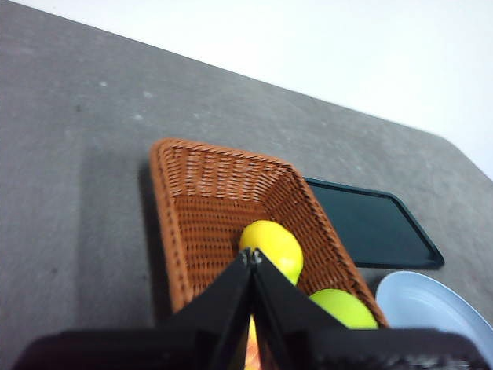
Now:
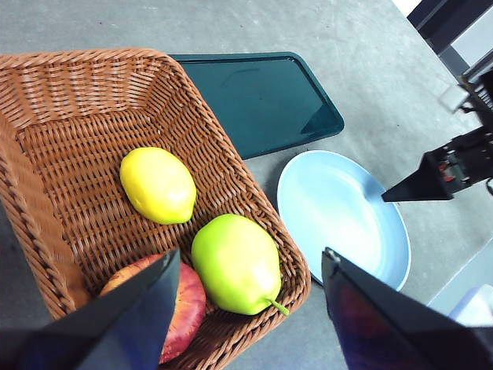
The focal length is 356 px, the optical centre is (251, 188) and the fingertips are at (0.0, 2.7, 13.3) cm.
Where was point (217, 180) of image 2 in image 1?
[320, 267]
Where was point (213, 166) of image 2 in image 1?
[317, 254]
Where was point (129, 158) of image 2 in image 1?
[251, 226]
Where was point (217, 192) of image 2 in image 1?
[319, 278]
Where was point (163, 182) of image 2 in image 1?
[278, 247]
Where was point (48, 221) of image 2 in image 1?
[184, 255]
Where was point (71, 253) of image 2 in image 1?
[190, 291]
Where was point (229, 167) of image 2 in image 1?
[333, 256]
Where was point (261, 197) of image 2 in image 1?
[363, 286]
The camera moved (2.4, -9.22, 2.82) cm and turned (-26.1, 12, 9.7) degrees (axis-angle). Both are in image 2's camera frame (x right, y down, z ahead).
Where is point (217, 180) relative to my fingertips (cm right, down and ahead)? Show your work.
In image 1: (320, 267)
Lens distortion: small
With the camera's turn undone = (320, 267) rotated by (26.1, -12, -9.7) degrees = (242, 96)
Shift in y = 96 - 180 = -84 px
Pixels from centre = 96 - 188 = -92 px
Depth = (focal length * move down - pixels from centre * move ahead) / shift = (356 * (-9.22) - (-92) * 2.82) / (-84) = (-3282.32 - (-259.44)) / (-84) = -3022.88 / (-84) = 36.0 cm
Right of the camera = (x - centre x) * depth / focal length = (217 - 251) * 36.0 / 356 = -3.4 cm
Down from the camera = (y - centre y) * depth / focal length = (180 - 188) * 36.0 / 356 = -0.8 cm
From the fingertips = (right, down, depth) - fingertips = (-3.4, -0.8, 36.0) - (0.0, 2.7, 13.3) = (-3.4, -3.5, 22.7) cm
Would the fingertips close on that exact spot? no
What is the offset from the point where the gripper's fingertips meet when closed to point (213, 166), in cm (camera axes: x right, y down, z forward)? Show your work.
In image 1: (317, 254)
Lens distortion: small
With the camera's turn undone = (317, 254) rotated by (26.1, -12, -9.7) degrees = (238, 83)
Shift in y = 83 - 166 = -83 px
Pixels from centre = 83 - 188 = -105 px
Depth = (focal length * move down - pixels from centre * move ahead) / shift = (356 * (-9.22) - (-105) * 2.82) / (-83) = (-3282.32 - (-296.1)) / (-83) = -2986.22 / (-83) = 36.0 cm
Right of the camera = (x - centre x) * depth / focal length = (213 - 251) * 36.0 / 356 = -3.8 cm
Down from the camera = (y - centre y) * depth / focal length = (166 - 188) * 36.0 / 356 = -2.2 cm
From the fingertips = (right, down, depth) - fingertips = (-3.8, -2.2, 36.0) - (0.0, 2.7, 13.3) = (-3.8, -4.9, 22.7) cm
Would the fingertips close on that exact spot? no
